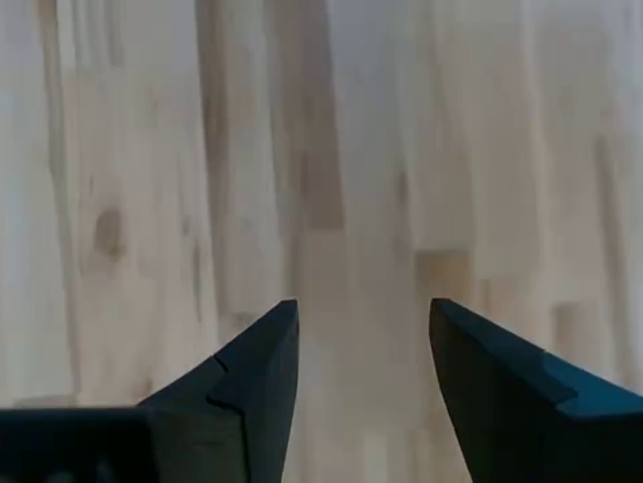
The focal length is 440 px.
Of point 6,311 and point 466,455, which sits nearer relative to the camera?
point 466,455

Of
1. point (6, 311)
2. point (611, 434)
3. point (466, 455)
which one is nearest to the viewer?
point (611, 434)

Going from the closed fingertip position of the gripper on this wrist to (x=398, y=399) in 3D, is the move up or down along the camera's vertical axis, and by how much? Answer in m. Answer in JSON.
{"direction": "down", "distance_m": 0.088}

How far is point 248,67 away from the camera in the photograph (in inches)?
11.47

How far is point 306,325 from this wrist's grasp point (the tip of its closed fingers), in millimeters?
187

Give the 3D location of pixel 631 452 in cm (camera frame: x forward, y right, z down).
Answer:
(4.5, 3.3, 2.2)

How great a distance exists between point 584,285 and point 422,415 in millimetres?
145

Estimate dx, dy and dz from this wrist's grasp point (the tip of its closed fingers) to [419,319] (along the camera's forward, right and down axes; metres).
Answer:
(0.185, 0.054, 0.035)

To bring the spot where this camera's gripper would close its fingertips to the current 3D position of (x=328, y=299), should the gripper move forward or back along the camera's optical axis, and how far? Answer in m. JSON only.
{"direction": "forward", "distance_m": 0.182}

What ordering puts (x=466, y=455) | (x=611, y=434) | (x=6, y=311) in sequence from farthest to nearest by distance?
(x=6, y=311)
(x=466, y=455)
(x=611, y=434)

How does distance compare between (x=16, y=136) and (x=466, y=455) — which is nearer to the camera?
(x=466, y=455)

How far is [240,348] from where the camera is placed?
0.256 ft

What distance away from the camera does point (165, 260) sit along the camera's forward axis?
0.29 m

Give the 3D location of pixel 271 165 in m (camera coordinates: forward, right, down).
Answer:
(0.291, -0.033, -0.050)

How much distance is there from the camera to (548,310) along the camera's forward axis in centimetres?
29.8

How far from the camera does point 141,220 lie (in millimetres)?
287

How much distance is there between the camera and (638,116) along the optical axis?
302mm

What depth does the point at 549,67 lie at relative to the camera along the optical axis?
30.0cm

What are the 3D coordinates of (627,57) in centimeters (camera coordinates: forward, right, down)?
(30.2, 21.8, -13.1)

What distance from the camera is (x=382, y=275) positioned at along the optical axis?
0.29 meters

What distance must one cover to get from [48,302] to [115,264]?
49 mm

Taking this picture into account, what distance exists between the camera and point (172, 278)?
0.29 m

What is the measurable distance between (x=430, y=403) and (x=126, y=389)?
0.664 ft

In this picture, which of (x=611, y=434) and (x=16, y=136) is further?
(x=16, y=136)

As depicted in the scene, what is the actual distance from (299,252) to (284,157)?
64mm

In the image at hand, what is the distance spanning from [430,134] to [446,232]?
6.8cm

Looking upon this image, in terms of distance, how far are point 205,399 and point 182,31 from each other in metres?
0.29
